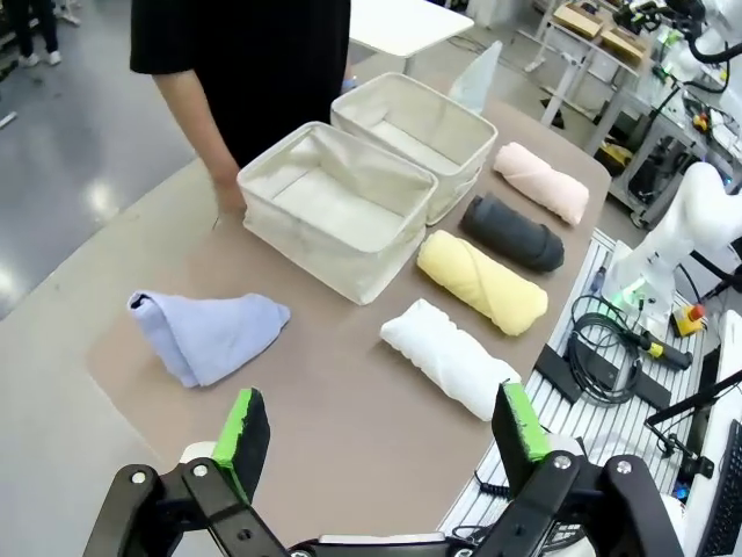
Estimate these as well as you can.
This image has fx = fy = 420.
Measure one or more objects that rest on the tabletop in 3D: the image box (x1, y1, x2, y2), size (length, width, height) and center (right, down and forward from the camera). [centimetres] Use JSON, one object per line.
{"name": "blue folded cloth", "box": [129, 291, 290, 388], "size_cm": [19.5, 8.4, 18.9], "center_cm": [-19.5, 6.5, 53.7]}
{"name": "white rolled towel", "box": [380, 299, 521, 421], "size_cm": [20.5, 8.4, 7.4], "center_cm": [11.5, 12.7, 62.2]}

